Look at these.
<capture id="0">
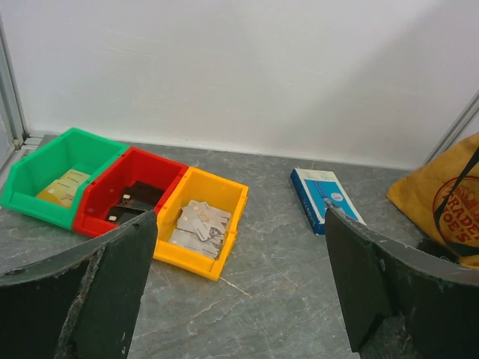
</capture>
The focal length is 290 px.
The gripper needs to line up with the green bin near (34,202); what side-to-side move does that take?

Left 324 millimeters

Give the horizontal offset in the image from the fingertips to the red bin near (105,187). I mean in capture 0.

Left 233 millimeters

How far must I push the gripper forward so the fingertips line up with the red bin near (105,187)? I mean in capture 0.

Approx. 233 millimeters

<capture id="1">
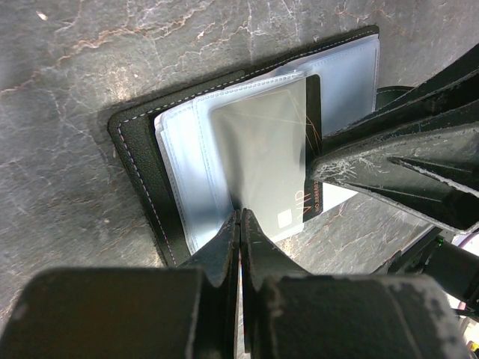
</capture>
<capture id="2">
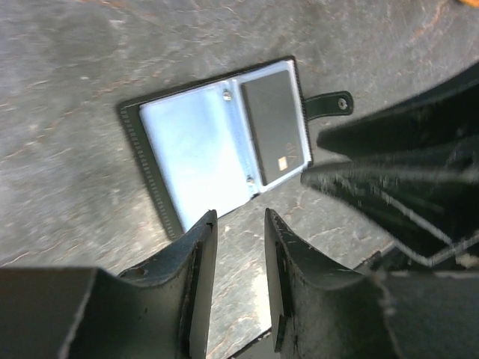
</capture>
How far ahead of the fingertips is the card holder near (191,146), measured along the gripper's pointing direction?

Approx. 71 millimeters

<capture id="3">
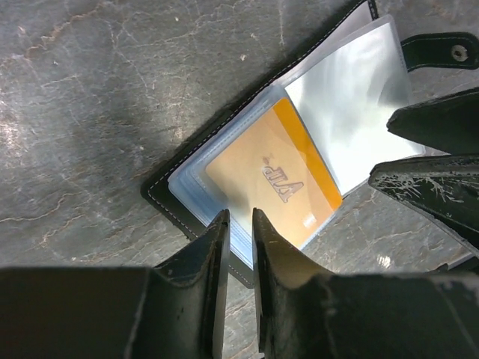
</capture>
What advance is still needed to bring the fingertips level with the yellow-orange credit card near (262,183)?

Approx. 18 millimeters

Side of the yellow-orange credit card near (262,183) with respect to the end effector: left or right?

Right

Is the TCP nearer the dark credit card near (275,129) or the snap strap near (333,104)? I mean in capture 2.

The dark credit card

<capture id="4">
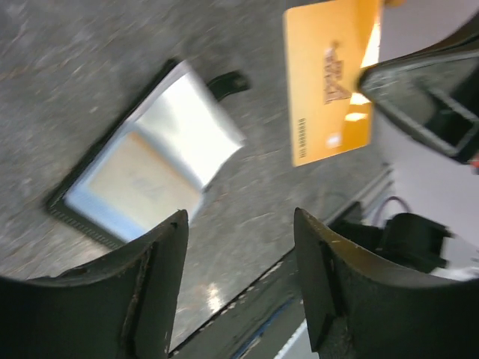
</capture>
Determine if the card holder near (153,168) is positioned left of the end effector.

Yes

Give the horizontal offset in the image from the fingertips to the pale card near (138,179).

Left 81 millimeters

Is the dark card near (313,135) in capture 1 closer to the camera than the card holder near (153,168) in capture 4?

Yes

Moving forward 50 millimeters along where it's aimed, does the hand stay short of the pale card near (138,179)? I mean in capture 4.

Yes

